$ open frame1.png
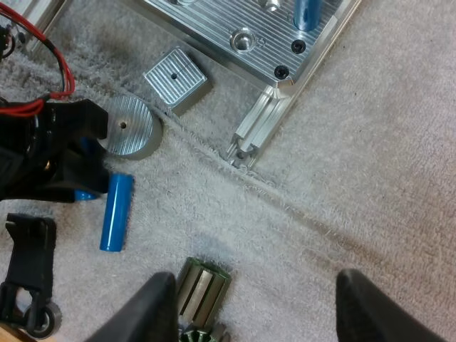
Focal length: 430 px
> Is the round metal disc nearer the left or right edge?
left
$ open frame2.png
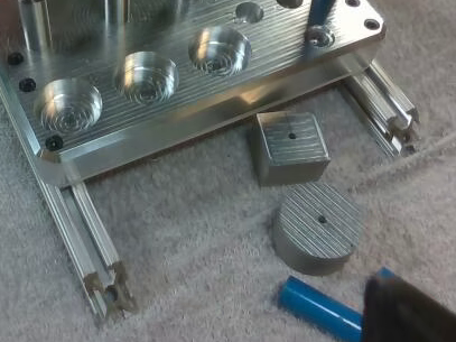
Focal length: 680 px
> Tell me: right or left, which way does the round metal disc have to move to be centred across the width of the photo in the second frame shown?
left
